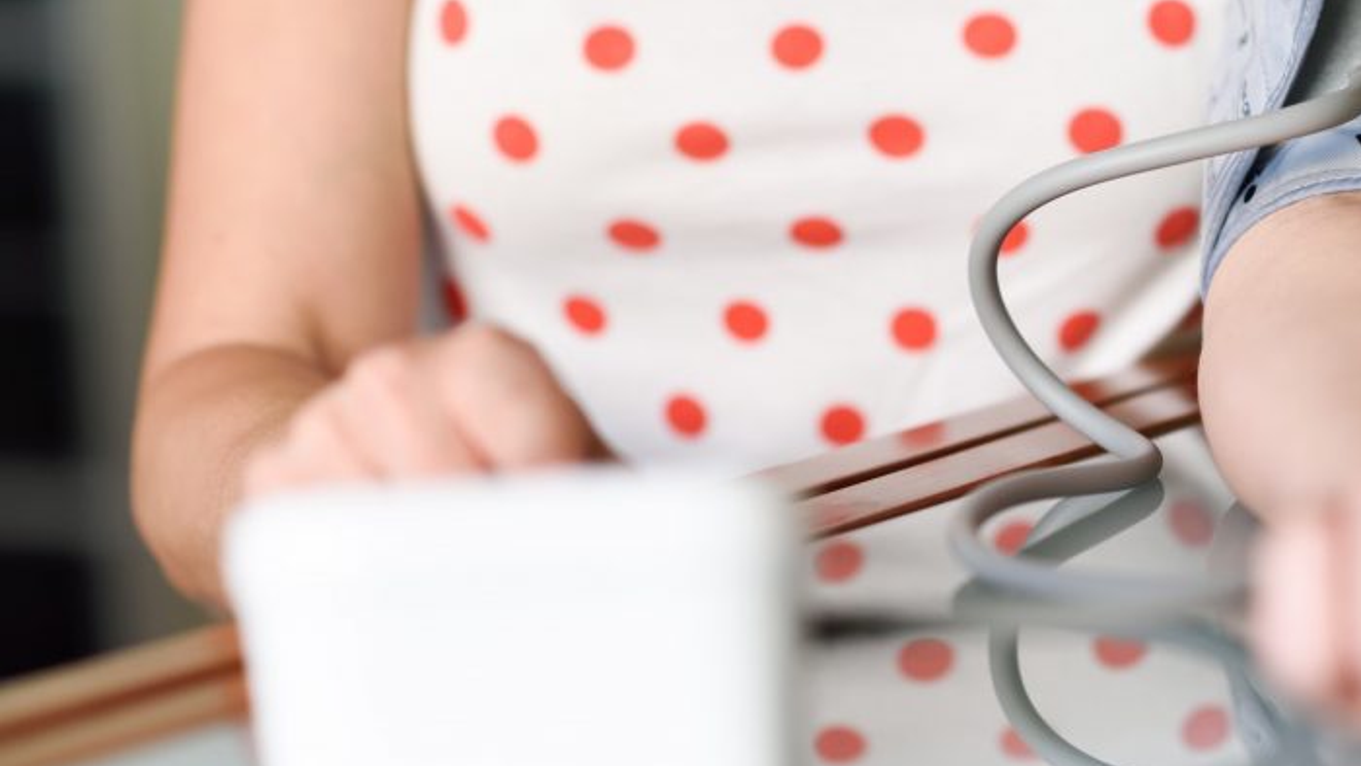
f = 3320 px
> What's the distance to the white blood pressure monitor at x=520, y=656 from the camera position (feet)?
Looks like 2.5 ft.
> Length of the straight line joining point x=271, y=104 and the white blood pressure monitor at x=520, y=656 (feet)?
Just about 2.5 ft.
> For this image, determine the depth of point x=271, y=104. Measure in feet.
Point x=271, y=104 sits about 4.8 ft away.
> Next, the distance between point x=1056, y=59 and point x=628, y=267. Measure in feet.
It comes to 0.7 ft.
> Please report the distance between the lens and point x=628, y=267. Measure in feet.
I'd estimate 5.0 ft.
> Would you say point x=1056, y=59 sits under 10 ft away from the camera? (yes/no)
Yes.
